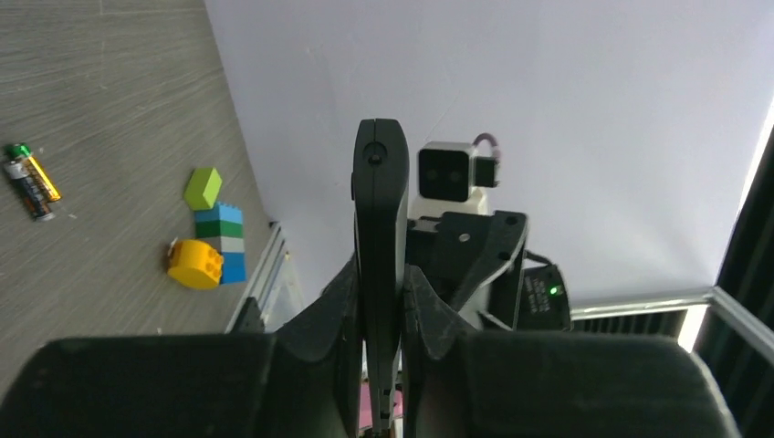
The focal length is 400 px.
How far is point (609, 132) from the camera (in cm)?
70.7
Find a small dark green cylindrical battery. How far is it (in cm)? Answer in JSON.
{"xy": [23, 182], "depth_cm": 25.7}
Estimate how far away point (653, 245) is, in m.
0.830
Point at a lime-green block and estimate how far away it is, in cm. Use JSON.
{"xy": [205, 182], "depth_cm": 47.2}
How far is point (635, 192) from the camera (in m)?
0.767
